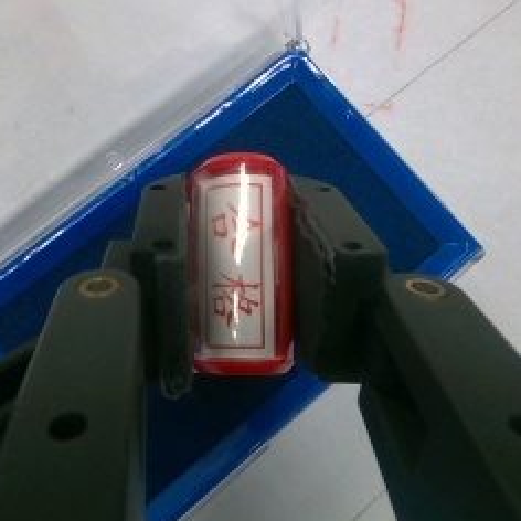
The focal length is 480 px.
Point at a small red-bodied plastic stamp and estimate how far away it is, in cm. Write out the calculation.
Location: (239, 221)
Opposite edges: (237, 153), (243, 373)
Size in the image = √((243 − 237)² + (373 − 153)²) = 220 px
Actual size ≈ 4.7 cm
Depth = focal length × actual size / size in the image = 480 × 4.7 / 220 = 10.3 cm
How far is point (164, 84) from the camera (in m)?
0.161
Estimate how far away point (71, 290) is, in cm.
7.9
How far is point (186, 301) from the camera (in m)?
0.087
